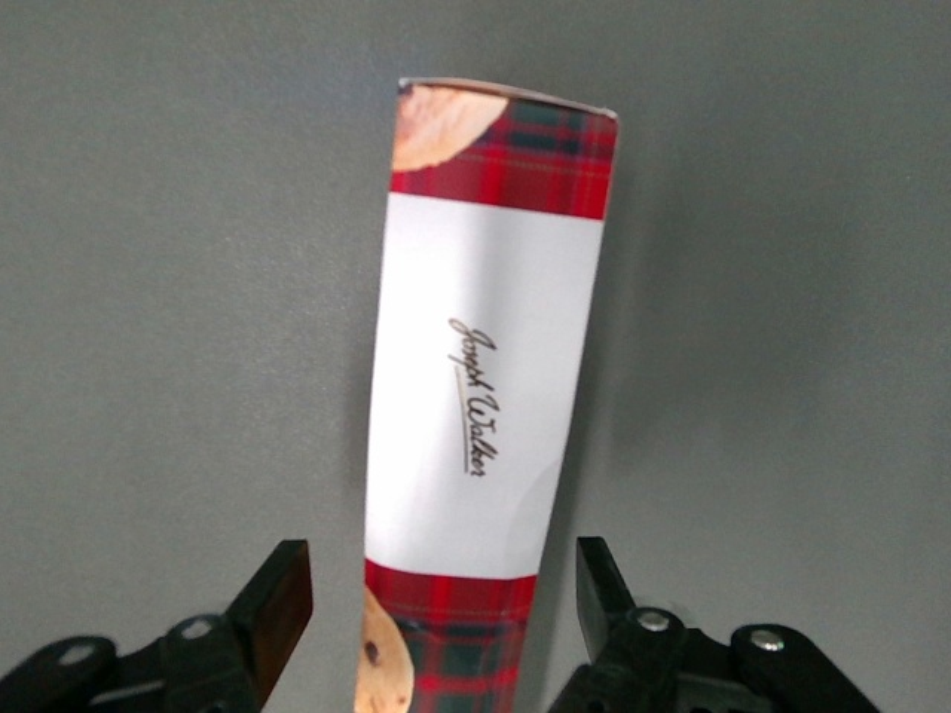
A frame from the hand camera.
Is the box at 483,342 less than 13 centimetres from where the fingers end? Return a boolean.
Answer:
true
